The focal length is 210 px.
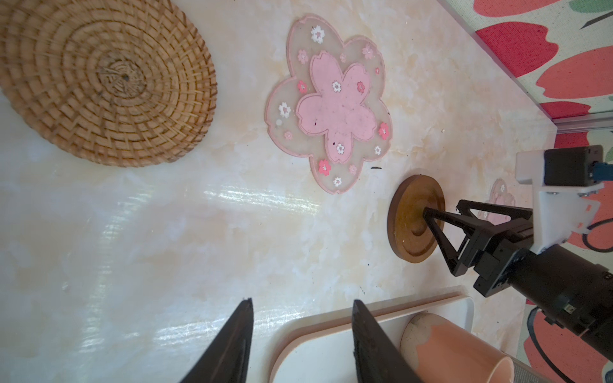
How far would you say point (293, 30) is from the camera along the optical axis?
0.613 feet

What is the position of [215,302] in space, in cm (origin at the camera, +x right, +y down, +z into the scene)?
(-7.2, 8.8, 17.6)

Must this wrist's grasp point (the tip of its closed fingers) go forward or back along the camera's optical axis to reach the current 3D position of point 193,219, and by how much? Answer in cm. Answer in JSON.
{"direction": "forward", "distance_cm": 6.8}

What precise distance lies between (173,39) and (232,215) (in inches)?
4.83

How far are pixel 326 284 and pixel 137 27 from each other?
0.250m

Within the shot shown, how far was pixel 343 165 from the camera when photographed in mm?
226

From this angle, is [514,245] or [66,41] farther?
[514,245]

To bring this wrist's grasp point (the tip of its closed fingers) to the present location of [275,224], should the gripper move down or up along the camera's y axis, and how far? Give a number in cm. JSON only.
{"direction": "up", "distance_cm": 1.9}

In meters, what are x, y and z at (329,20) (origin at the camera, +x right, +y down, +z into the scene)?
(0.025, -0.149, 0.204)

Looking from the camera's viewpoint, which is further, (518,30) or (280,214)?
(518,30)

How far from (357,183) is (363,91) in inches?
3.69

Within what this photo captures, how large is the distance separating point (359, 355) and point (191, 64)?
18.6 cm

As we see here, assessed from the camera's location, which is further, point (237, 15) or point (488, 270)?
point (488, 270)

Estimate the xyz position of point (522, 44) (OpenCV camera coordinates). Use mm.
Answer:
(384, -235, 374)

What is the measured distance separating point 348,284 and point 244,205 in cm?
15.1

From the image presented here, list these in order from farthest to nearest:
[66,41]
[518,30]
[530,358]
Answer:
1. [530,358]
2. [518,30]
3. [66,41]

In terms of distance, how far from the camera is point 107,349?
0.474 ft

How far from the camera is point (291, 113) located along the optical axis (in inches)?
7.62

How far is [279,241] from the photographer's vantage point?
199 millimetres

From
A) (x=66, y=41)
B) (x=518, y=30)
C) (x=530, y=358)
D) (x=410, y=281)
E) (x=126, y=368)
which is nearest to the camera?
(x=66, y=41)

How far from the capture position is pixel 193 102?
0.152 m

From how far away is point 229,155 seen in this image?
0.562 feet

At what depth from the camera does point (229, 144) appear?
171 millimetres

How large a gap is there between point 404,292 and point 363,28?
310 mm

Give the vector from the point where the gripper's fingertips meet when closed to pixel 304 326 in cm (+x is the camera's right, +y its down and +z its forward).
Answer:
(0.1, 8.4, 12.6)

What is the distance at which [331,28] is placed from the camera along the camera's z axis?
0.673 ft

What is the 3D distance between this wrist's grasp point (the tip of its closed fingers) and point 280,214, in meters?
0.107
